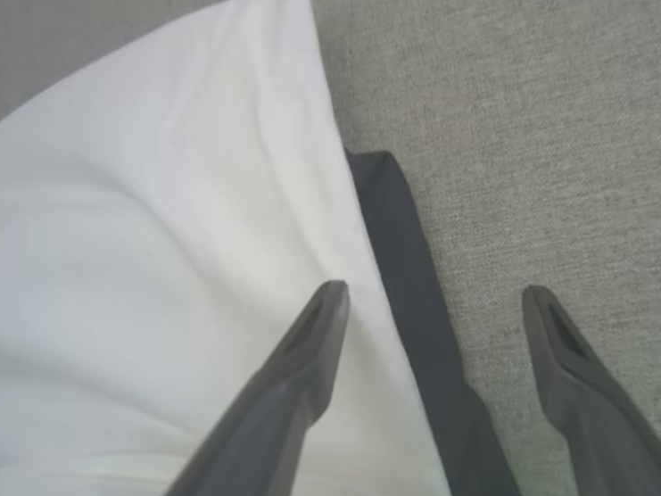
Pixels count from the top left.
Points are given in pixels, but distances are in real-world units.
The estimated distance from point 266,418 to point 223,225 is 8 centimeters.
Looking through the camera, point 25,334 is about 17 centimeters away.
Relative to the camera, point 538,34 sits at a depth of 13 centimeters.
